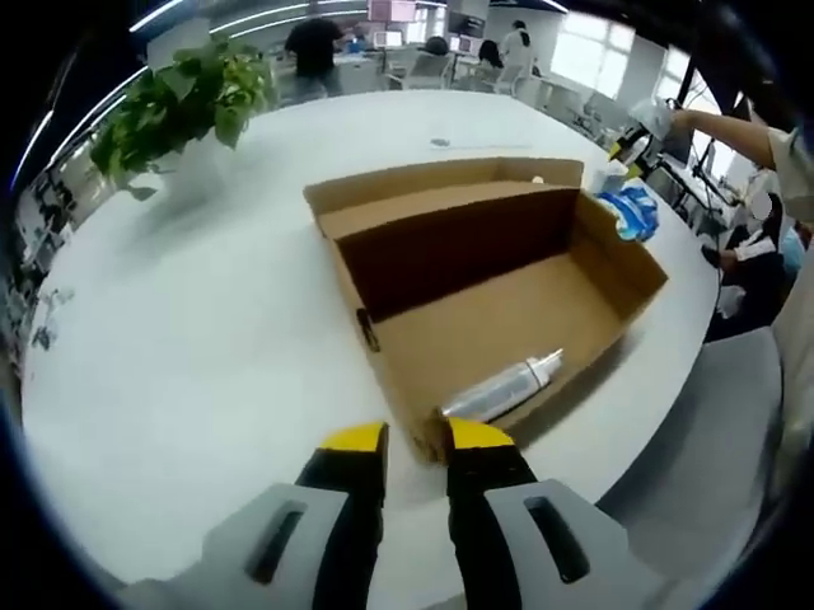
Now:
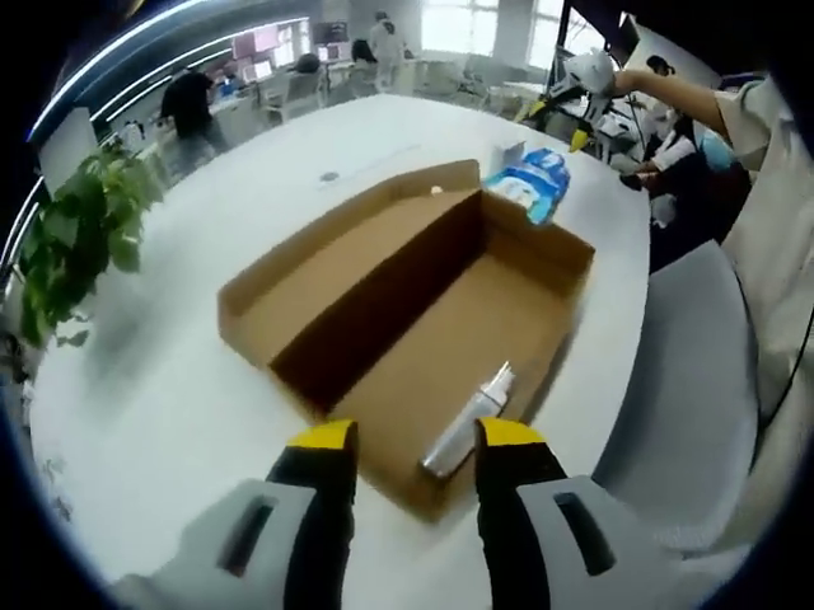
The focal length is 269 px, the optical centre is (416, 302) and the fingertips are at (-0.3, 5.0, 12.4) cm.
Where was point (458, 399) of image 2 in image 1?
[500, 366]
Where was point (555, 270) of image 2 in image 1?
[625, 287]
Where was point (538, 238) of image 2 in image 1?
[621, 250]
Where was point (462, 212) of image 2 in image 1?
[557, 206]
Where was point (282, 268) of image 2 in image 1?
[377, 192]
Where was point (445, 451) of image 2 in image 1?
[469, 407]
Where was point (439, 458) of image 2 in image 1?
[461, 411]
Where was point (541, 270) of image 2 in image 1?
[612, 283]
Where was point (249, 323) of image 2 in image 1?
[328, 219]
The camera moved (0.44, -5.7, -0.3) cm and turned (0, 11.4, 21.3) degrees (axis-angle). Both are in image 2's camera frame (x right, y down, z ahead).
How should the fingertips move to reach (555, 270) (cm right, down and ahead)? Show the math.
In image 1: (625, 287)
Lens distortion: too large to triangulate
Estimated depth ≈ 29.3 cm
Right of the camera ≈ 16.7 cm
Down from the camera ≈ -3.9 cm
From the fingertips = (right, down, depth) - fingertips = (16.7, -3.9, 29.3) - (-0.3, 5.0, 12.4) = (17.0, -8.9, 16.9) cm
Between the fingers? no
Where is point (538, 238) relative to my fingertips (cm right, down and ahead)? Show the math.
In image 1: (621, 250)
Lens distortion: too large to triangulate
Estimated depth ≈ 28.2 cm
Right of the camera ≈ 14.1 cm
Down from the camera ≈ -7.4 cm
From the fingertips = (right, down, depth) - fingertips = (14.1, -7.4, 28.2) - (-0.3, 5.0, 12.4) = (14.4, -12.4, 15.8) cm
Between the fingers? no
